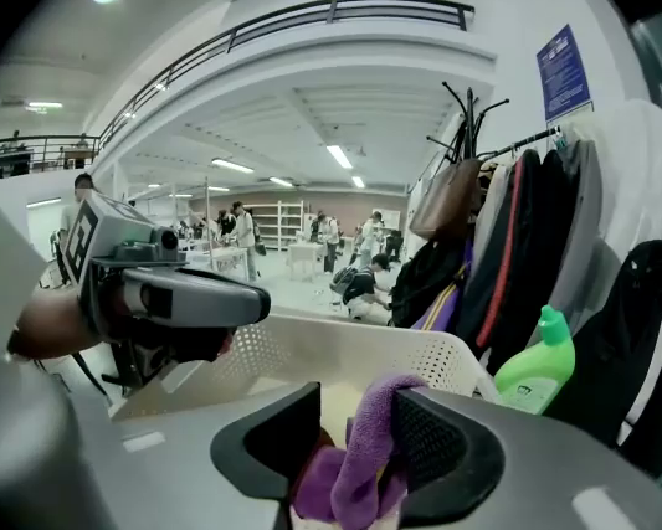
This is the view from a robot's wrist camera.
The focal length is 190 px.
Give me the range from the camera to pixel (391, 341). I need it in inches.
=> 9.8
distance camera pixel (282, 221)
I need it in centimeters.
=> 485.0
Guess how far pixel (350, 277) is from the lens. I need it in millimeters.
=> 2739
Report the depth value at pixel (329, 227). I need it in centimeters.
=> 439.5
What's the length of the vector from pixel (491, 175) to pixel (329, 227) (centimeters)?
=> 393.1
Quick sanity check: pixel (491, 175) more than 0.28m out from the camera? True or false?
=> true
